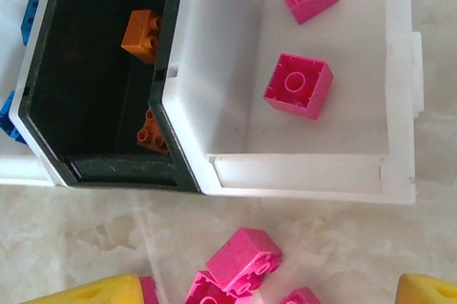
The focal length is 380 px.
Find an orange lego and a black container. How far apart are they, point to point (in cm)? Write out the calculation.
Orange lego: at (140, 40), depth ~ 28.0 cm
Black container: at (83, 105), depth ~ 27.9 cm
Gap across the image ~ 6.5 cm
Depth gap = 28.0 - 27.9 = 0.1 cm
Distance = sqrt(gap across the image**2 + depth gap**2) = sqrt(6.5**2 + 0.1**2) = 6.5 cm
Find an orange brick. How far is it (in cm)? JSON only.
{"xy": [151, 140], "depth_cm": 26.6}
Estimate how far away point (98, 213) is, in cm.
30.1
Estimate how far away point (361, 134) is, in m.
0.226
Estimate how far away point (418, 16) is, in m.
0.232
